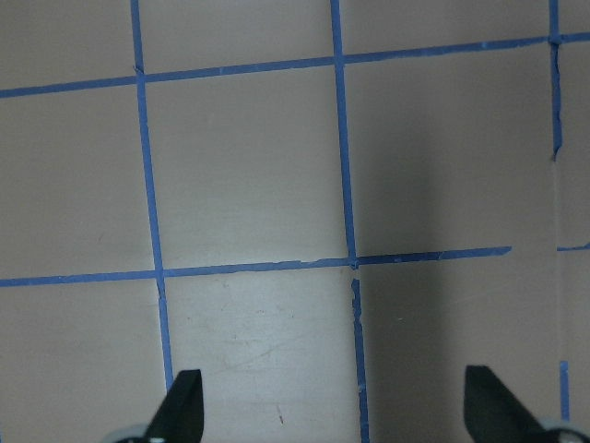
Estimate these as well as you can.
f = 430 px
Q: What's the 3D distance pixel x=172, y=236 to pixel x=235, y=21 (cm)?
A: 27.0 cm
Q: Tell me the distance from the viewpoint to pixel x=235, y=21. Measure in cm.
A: 50.9 cm
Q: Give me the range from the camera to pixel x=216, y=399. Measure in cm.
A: 54.3 cm
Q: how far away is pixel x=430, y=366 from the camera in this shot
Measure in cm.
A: 52.2 cm
